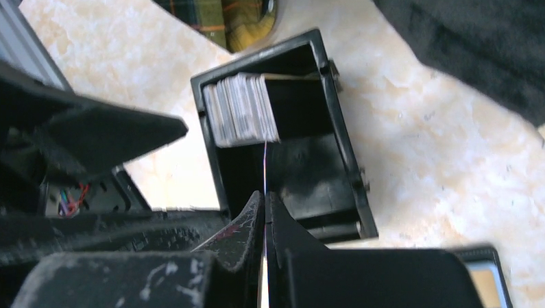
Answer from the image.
Find the depth of the point at (3, 188).
[A] 0.076 meters
[B] 0.607 meters
[C] 0.304 meters
[D] 0.152 meters
D
The point at (147, 87) vs the point at (351, 75): how much deeper into the scene is the first?
[A] 0.037 meters
[B] 0.351 meters
[C] 0.078 meters
[D] 0.166 meters
C
In this picture, how far from the camera is the point at (256, 5)?
[A] 0.305 meters
[B] 0.577 meters
A
Does the gap between the lens and the point at (98, 167) exceed 0.3 meters?
[A] No
[B] Yes
A
How far does the point at (147, 87) sit from the point at (3, 188)?
[A] 0.138 meters
[B] 0.243 meters
B
Checking: how far is the point at (320, 117) from my camera right now?
[A] 1.667 meters
[B] 0.501 meters
[C] 0.275 meters
[D] 0.914 meters
C
Does the point at (341, 212) fall at a range of less than 0.19 meters from the camera?
[A] Yes
[B] No
B
